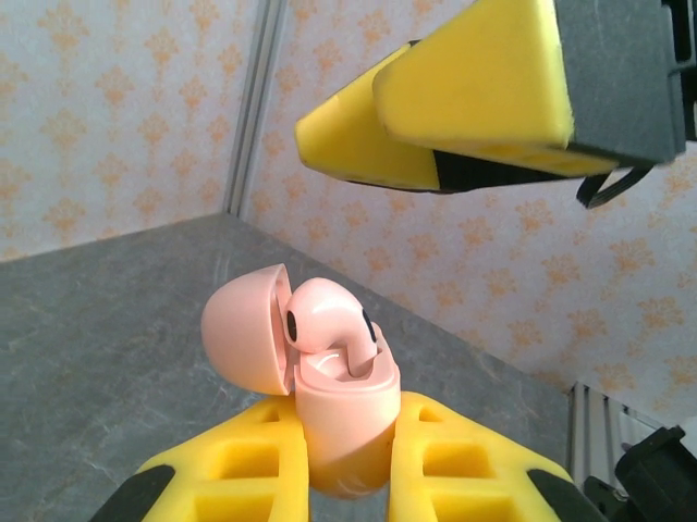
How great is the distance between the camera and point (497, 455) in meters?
0.064

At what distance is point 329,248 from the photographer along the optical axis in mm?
846

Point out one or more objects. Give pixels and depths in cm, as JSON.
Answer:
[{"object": "lid", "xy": [245, 332], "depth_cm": 7.4}, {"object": "open pale-pink round charging case", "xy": [340, 430], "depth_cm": 7.2}]

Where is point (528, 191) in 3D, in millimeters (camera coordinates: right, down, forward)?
(282, -107, 649)

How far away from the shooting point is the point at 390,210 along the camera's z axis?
0.766 metres

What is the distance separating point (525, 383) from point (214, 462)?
665 millimetres

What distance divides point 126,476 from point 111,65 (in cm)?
52.3

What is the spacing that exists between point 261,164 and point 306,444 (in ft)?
2.775

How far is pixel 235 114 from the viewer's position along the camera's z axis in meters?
0.824

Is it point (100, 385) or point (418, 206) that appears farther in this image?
point (418, 206)

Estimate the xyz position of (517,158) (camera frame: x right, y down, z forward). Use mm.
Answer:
(42, -25, 103)

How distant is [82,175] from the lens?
613mm

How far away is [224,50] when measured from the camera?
0.733 meters

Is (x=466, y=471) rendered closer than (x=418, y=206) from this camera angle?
Yes

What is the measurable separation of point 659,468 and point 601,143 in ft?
1.271

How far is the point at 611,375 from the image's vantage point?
0.659 meters

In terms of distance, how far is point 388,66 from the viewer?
0.297 ft

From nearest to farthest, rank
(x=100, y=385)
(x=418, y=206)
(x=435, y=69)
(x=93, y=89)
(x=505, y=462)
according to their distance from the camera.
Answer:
(x=505, y=462)
(x=435, y=69)
(x=100, y=385)
(x=93, y=89)
(x=418, y=206)
